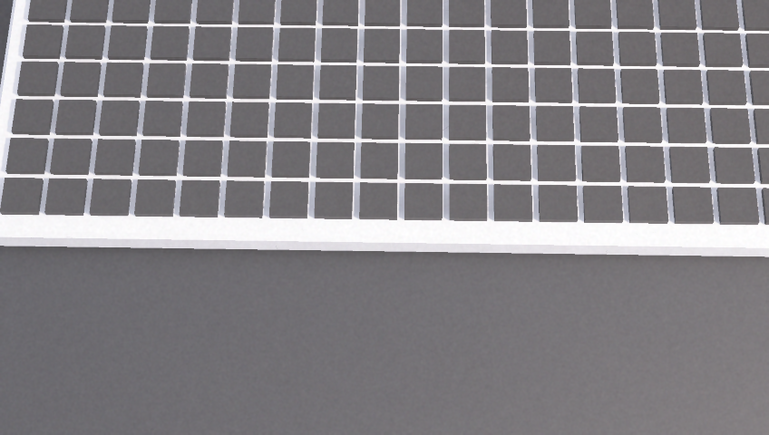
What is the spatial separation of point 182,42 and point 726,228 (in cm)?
25.1

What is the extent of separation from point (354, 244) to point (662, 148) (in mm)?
139

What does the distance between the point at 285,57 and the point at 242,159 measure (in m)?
0.053

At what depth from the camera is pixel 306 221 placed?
553mm

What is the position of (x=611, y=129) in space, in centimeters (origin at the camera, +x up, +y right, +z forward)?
(3.8, 9.8, 56.6)

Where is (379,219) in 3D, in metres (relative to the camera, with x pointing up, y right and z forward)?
(-0.001, -0.002, 0.553)

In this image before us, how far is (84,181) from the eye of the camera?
55.8 cm

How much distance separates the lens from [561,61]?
1.902 feet

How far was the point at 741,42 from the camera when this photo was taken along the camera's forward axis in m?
0.586

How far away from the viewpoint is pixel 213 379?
54.1 cm

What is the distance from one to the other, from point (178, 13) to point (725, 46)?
0.807 feet

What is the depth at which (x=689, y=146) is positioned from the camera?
1.858ft

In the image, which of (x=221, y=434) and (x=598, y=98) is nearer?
(x=221, y=434)

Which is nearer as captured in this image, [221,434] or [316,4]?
[221,434]

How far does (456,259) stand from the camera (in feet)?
1.841

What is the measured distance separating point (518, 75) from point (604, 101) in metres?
0.039

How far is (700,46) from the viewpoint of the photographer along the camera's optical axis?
1.921 ft

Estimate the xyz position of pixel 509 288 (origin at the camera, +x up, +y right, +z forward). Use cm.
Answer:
(-3.0, 5.3, 55.6)

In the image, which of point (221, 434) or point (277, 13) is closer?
point (221, 434)

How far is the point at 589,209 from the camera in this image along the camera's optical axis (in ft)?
1.809

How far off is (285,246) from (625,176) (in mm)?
149
